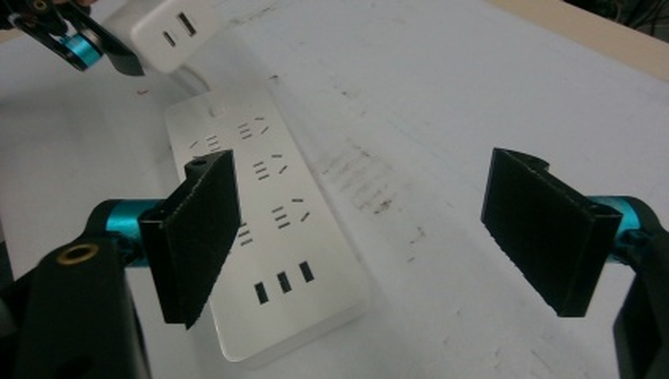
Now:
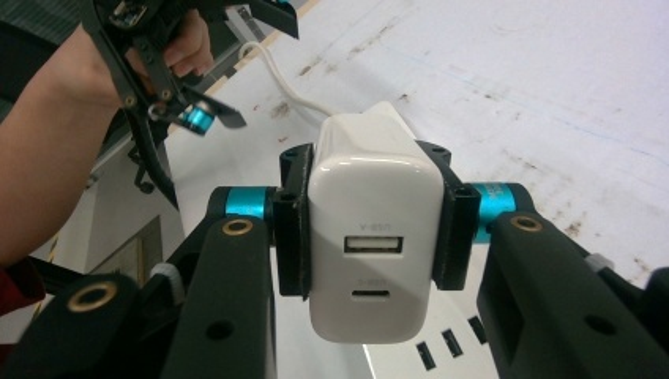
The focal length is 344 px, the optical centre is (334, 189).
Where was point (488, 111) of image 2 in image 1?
[342, 105]
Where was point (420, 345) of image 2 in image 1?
[257, 285]
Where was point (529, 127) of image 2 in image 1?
[370, 124]
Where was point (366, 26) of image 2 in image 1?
[249, 1]
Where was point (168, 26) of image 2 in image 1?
out of view
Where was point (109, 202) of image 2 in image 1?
out of view
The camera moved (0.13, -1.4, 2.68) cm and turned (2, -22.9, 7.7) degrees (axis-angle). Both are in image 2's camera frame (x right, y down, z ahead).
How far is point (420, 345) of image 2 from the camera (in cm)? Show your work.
Same point in image 1: (257, 285)
Lens distortion: small
Corrected for the turn = (257, 285) rotated by (-2, 22.9, -7.7) degrees = (411, 298)
Shift in y = 298 - 345 = -47 px
Pixels from centre = 298 - 189 = 109 px
Depth = (focal length * move down - pixels from centre * move ahead) / shift = (344 * (-1.4) - 109 * 2.68) / (-47) = (-481.6 - 292.12) / (-47) = -773.72 / (-47) = 16.5 cm
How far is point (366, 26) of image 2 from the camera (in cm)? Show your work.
Same point in image 1: (249, 1)
Lens distortion: small
Corrected for the turn = (249, 1) rotated by (-2, 22.9, -7.7) degrees = (366, 25)
Shift in y = 25 - 26 = -1 px, too small to triangulate
Depth by eye ~ 42.1 cm
